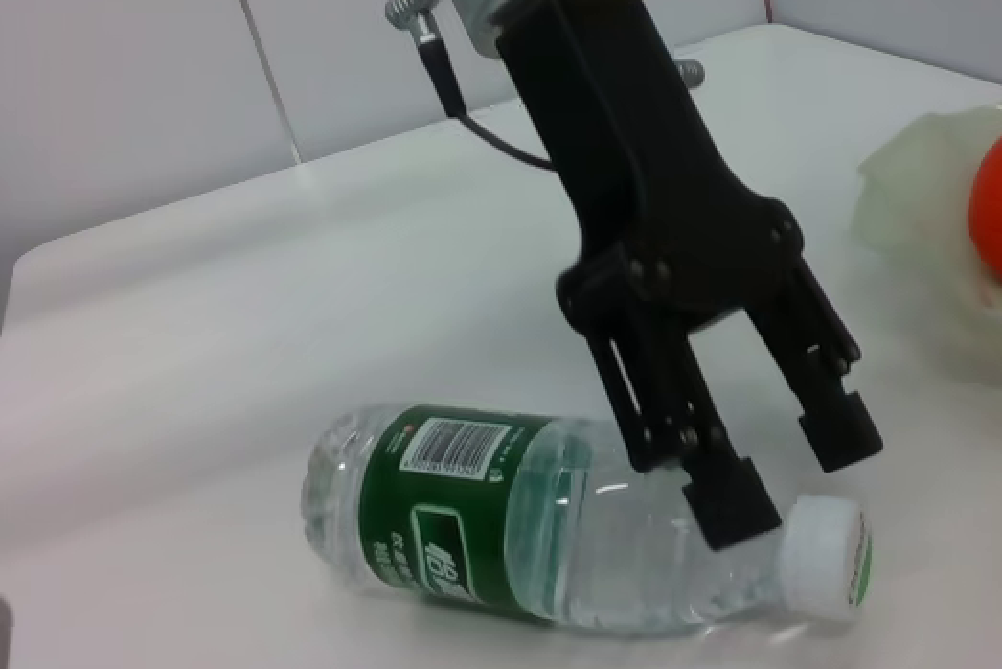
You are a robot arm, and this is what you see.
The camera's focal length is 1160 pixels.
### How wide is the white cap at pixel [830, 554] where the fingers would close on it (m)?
It's about 0.025 meters across.

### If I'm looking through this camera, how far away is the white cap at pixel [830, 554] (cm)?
Around 31.8 centimeters.

